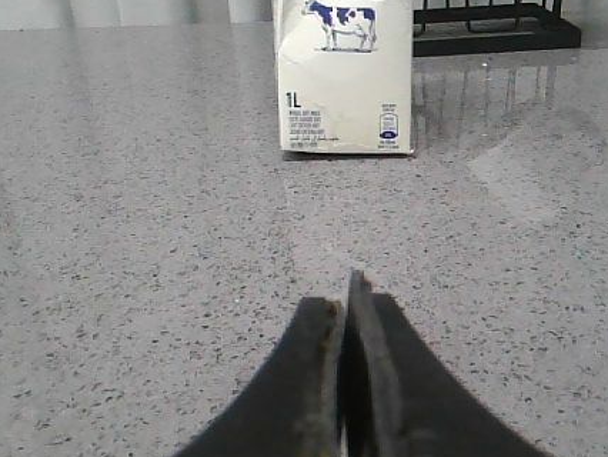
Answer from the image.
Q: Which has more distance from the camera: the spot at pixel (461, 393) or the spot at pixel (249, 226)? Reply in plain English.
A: The spot at pixel (249, 226) is further away.
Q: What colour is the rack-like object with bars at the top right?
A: Black
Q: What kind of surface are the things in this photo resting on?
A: They are resting on a speckled grey countertop that looks like granite.
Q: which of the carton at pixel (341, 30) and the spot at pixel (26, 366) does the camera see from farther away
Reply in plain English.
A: The more distant is the carton at pixel (341, 30).
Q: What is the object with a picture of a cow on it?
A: It is a one-litre carton, most likely of milk.
